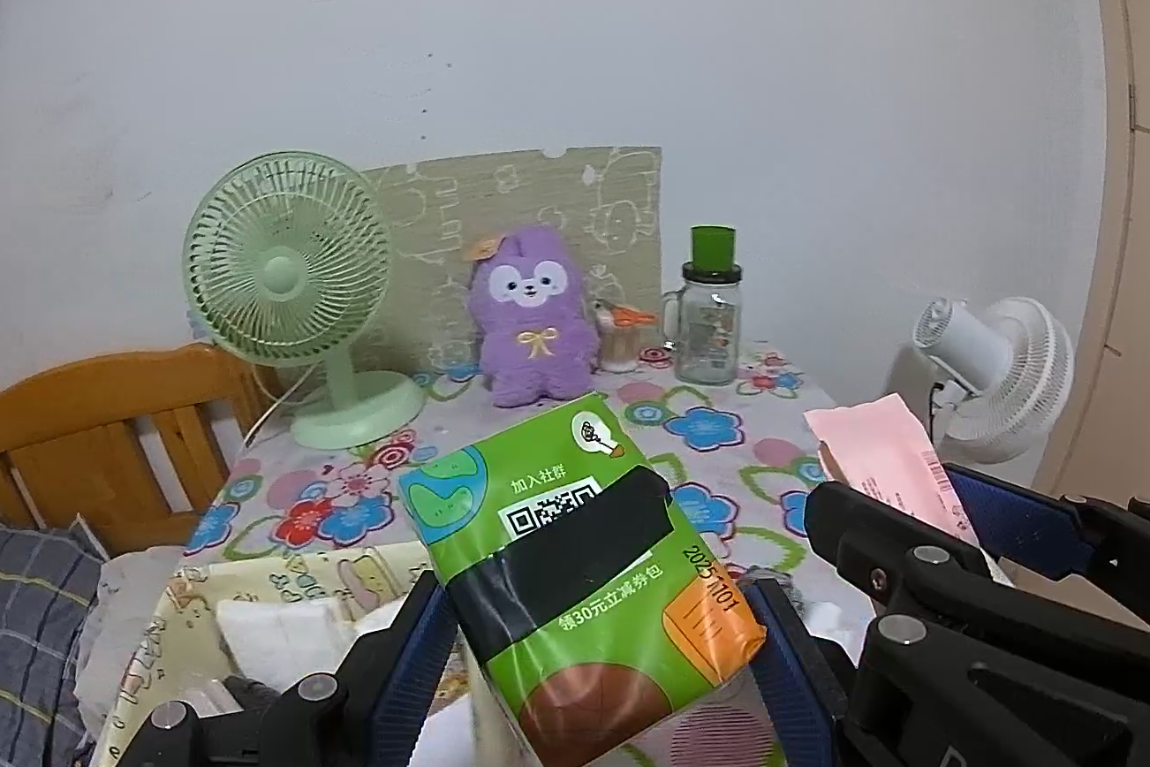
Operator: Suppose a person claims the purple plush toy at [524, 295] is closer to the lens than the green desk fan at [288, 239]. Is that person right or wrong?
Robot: Wrong.
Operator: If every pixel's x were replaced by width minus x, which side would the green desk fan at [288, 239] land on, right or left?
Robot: Right.
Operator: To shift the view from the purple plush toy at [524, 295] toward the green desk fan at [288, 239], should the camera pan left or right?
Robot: Left.
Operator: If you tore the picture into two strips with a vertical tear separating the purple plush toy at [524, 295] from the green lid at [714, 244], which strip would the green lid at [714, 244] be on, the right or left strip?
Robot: Right.
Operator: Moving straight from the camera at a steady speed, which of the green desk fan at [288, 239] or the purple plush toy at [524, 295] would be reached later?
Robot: The purple plush toy.
